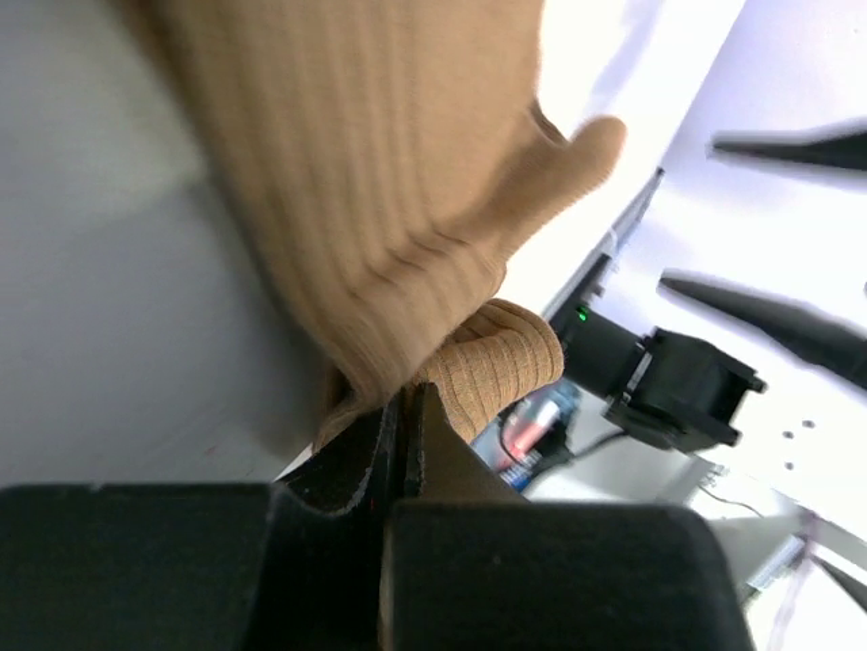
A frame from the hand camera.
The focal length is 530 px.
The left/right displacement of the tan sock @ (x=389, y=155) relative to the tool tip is 0.1cm left.
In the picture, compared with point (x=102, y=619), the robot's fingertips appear higher.
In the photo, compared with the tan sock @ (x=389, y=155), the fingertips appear lower.
